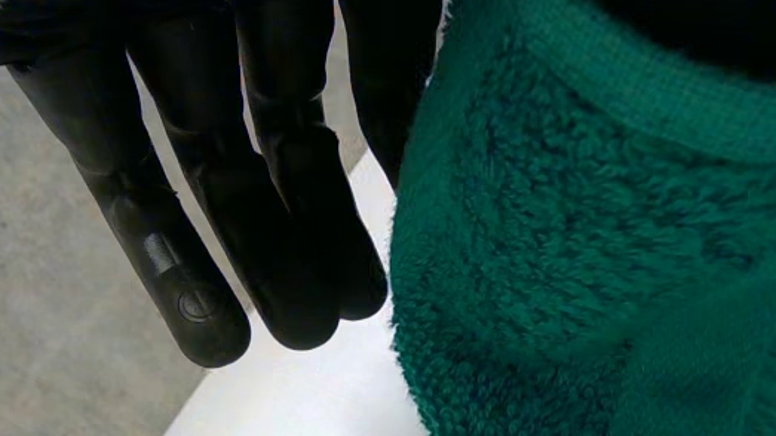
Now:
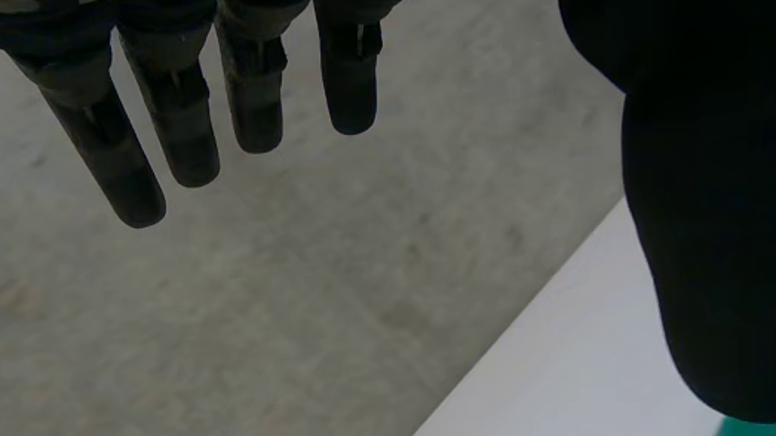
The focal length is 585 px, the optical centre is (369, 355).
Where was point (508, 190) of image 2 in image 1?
out of view
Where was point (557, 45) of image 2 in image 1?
out of view
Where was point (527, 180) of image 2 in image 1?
out of view
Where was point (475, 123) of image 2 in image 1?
out of view
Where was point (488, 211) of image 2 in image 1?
out of view
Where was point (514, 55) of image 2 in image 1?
out of view
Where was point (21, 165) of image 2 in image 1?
out of view
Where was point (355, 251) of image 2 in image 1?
out of view
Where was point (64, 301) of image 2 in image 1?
out of view
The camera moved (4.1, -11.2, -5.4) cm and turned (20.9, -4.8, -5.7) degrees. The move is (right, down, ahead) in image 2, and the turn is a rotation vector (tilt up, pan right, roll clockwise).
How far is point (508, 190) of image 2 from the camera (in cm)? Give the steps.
In image 1: out of view, so can't triangulate
Depth ~ 73.7 cm
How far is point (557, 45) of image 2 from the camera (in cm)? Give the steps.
In image 1: out of view, so can't triangulate
Depth ~ 76.5 cm
